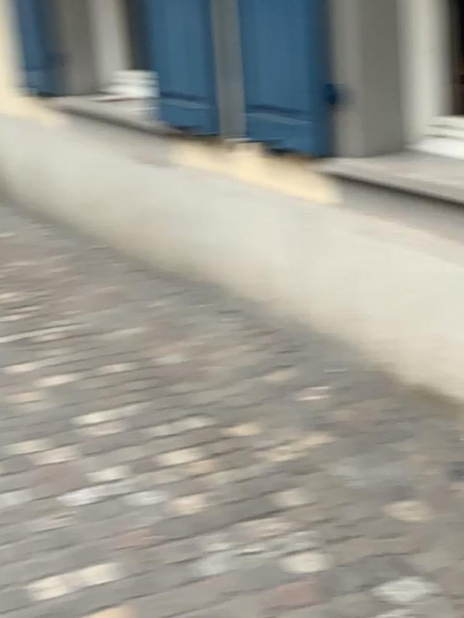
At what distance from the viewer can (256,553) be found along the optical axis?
2.73 metres

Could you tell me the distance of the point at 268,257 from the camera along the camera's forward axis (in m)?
4.08

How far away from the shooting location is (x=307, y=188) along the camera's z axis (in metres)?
3.69

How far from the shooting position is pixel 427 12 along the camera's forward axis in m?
3.48

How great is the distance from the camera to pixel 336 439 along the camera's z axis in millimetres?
3253

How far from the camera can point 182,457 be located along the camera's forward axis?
3.26 meters

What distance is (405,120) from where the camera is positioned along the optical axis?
354 centimetres

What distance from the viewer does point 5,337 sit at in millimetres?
4460

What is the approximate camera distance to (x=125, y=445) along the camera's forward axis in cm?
338
